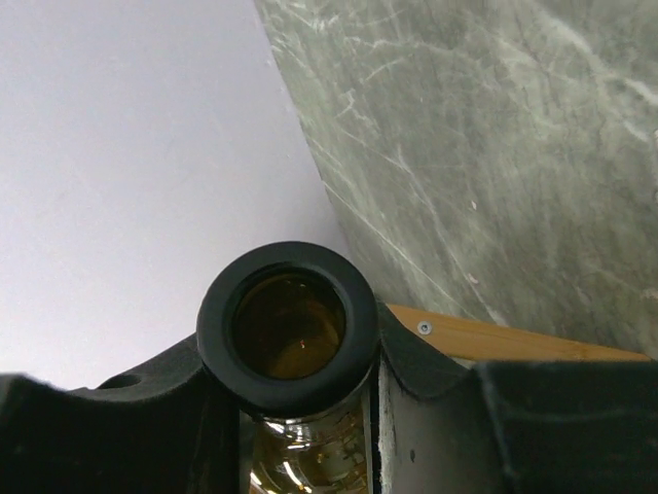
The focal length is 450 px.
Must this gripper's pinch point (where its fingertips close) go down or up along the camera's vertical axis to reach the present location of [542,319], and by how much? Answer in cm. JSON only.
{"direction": "down", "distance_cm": 2.9}

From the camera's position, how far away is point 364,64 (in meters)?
0.316

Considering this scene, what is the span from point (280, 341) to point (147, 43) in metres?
0.397

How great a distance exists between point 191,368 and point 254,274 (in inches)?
1.03

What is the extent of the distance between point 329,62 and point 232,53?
139 millimetres

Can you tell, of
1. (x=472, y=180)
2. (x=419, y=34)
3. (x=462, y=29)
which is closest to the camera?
(x=462, y=29)

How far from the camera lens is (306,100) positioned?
1.467ft

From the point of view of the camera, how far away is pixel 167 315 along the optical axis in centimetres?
53.2

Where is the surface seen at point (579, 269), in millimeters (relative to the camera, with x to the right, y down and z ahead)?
(133, 12, 235)

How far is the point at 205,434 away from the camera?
7.4cm

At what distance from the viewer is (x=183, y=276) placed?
52.1cm

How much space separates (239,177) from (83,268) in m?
0.189

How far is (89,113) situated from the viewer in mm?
415

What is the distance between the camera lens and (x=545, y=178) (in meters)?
0.221

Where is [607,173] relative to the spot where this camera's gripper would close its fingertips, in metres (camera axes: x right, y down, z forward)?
(0.124, -0.049, 0.039)

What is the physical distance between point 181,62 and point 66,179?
0.520ft

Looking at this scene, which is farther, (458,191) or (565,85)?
(458,191)

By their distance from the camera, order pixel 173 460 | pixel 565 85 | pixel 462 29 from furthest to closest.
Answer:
pixel 462 29 > pixel 565 85 > pixel 173 460

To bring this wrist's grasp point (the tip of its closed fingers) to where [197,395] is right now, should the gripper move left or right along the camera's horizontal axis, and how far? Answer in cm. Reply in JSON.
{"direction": "left", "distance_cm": 1.7}

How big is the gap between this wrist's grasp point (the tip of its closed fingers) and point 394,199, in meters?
0.255

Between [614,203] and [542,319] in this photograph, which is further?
[542,319]

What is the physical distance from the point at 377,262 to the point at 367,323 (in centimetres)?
43.3

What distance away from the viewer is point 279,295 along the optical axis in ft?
0.352

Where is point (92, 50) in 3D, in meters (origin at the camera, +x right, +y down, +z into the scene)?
(-0.212, -0.175, 0.397)

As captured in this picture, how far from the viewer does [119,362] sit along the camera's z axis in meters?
0.530

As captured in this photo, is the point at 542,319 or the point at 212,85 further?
the point at 212,85

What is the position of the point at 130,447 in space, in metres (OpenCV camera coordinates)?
(-0.023, 0.023, 0.052)
